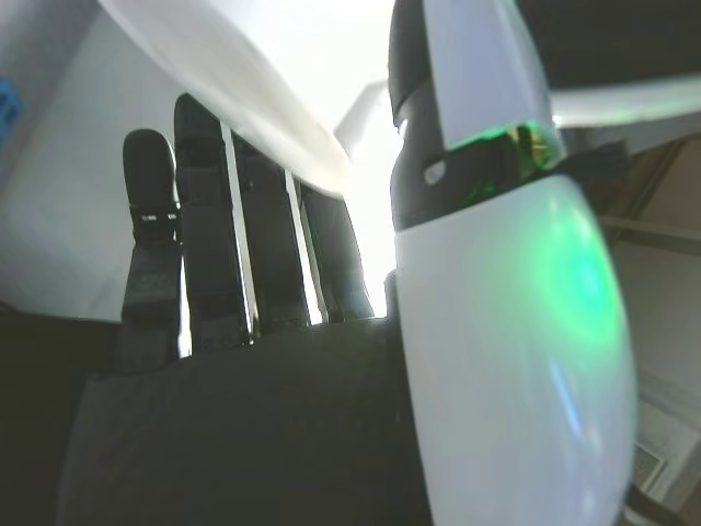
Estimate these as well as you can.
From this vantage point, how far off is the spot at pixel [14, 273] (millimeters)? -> It's about 373 millimeters away.
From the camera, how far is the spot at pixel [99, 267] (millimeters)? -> 424 millimeters.
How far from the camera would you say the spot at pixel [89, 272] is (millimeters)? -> Roughly 418 millimeters from the viewpoint.
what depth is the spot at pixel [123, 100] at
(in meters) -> The camera is 0.36 meters from the spot at pixel [123, 100].
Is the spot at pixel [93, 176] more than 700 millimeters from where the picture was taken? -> Nope.
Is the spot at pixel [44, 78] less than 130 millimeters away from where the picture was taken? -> Nope.
